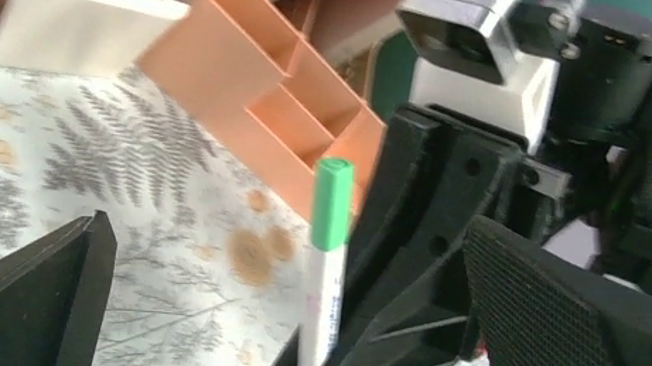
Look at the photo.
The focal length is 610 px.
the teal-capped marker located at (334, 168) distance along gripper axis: 4 cm
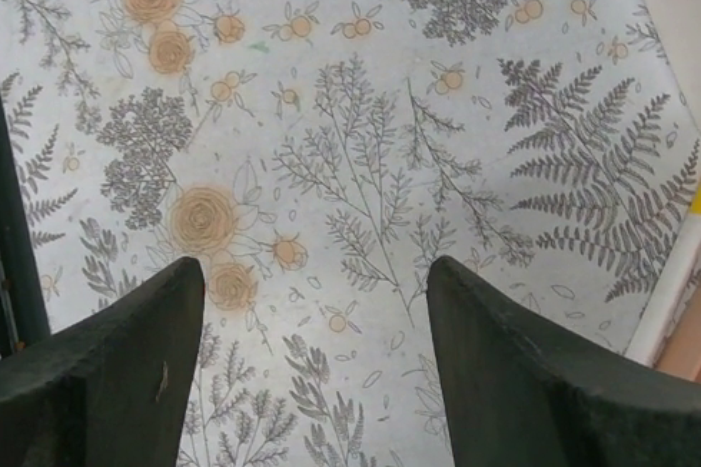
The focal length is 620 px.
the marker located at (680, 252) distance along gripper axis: 10 cm
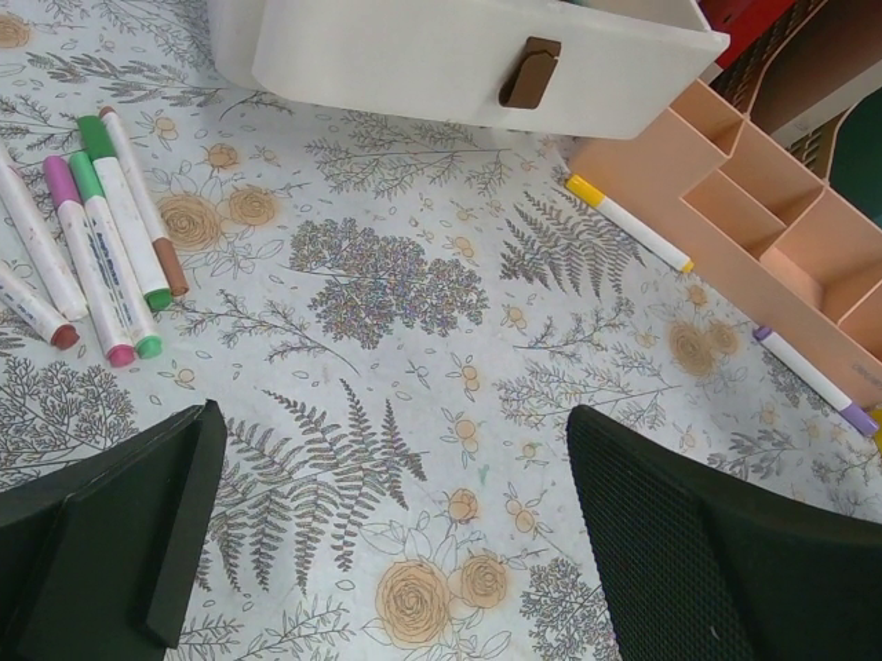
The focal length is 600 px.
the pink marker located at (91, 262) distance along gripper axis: 14 cm
